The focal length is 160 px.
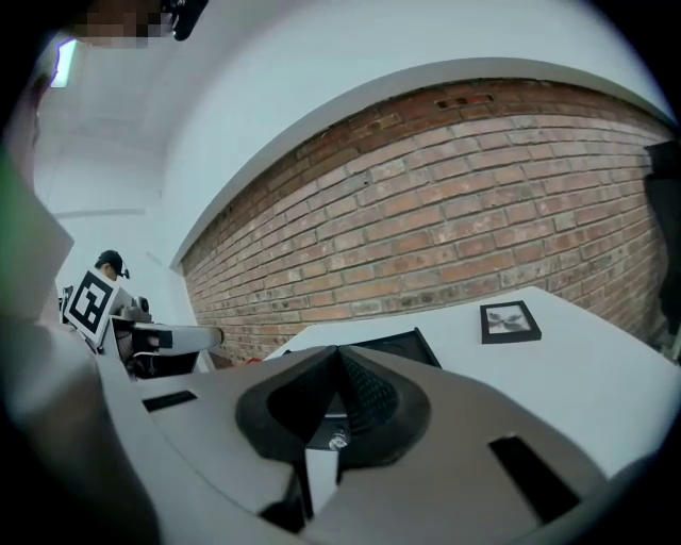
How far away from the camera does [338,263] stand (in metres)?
0.55

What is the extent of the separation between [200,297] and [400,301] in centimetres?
157.8

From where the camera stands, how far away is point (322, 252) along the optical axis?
0.57 m

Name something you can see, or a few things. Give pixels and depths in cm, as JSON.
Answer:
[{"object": "box", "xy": [398, 345], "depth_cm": 21.8}]

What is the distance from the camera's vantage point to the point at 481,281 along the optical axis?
377 millimetres

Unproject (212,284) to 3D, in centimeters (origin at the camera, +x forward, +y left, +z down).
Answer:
(97.6, 95.0, 10.6)

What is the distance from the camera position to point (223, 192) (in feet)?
1.96

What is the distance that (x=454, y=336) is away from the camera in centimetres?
28.4

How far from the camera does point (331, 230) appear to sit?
21.44 inches

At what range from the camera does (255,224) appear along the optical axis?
69.6 centimetres

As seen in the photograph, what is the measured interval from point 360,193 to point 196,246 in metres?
1.38

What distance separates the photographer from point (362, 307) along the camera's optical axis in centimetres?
53.8

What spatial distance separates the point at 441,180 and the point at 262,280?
813mm

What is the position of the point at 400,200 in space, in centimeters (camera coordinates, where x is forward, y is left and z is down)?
(44.1, -17.2, -20.7)

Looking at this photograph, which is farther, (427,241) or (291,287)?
(291,287)

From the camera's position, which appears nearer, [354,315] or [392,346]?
[392,346]

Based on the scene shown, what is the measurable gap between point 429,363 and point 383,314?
14.22 inches

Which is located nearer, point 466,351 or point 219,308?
point 466,351
